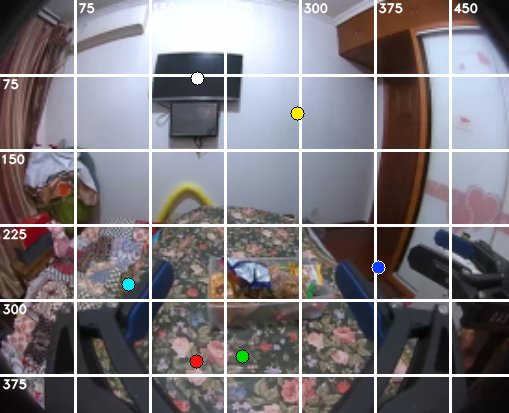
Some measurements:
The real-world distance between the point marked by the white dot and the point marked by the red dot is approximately 1.65 m.
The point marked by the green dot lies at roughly 0.27 m from the camera.
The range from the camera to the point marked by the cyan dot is 0.42 m.
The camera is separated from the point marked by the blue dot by 1.49 m.
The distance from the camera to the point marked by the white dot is 1.25 m.
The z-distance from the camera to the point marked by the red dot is 0.25 m.
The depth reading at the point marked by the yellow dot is 1.62 m.
